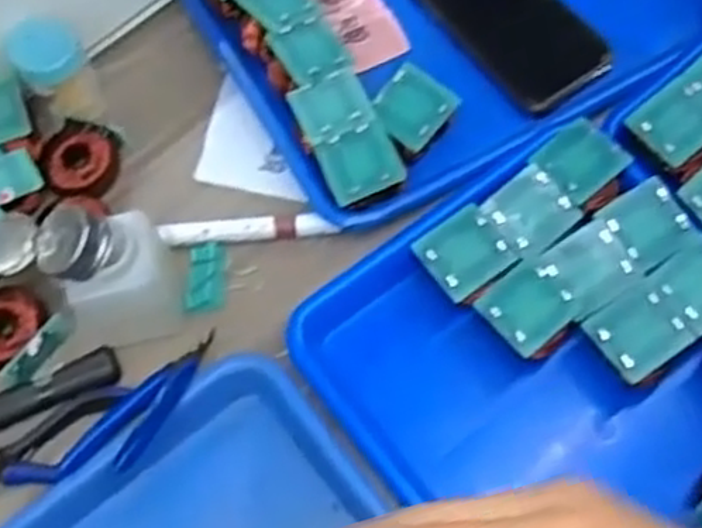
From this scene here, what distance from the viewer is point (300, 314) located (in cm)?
58.7

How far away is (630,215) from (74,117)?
37.8 centimetres

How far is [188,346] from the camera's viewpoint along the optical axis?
610mm

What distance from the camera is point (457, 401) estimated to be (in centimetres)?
59.3

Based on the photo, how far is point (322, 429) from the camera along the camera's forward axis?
22.03 inches

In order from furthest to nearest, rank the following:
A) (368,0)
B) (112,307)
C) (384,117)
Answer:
(368,0) → (384,117) → (112,307)

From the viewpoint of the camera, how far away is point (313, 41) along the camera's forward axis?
647mm

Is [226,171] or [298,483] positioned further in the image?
[226,171]

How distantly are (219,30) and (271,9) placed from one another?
0.167 feet

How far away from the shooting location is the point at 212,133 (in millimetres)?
670

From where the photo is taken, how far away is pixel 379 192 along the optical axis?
24.41 inches

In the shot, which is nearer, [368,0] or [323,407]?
[323,407]

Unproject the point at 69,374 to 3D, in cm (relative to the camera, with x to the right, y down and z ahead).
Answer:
(-17.2, 6.8, 59.3)

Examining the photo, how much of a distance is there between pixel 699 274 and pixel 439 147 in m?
0.186

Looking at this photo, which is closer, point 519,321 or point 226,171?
point 519,321

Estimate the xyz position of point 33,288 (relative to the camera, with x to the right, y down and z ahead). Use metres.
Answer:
(-0.205, 0.016, 0.622)

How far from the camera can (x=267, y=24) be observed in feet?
2.125

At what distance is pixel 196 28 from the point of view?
2.319 feet

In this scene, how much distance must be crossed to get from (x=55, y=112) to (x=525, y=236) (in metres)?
0.331

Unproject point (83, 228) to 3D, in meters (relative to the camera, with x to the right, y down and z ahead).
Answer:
(-0.145, -0.020, 0.523)

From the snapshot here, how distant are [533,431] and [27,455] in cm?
30.7

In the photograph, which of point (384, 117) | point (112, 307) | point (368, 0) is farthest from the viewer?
point (368, 0)

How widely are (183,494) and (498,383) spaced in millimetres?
201
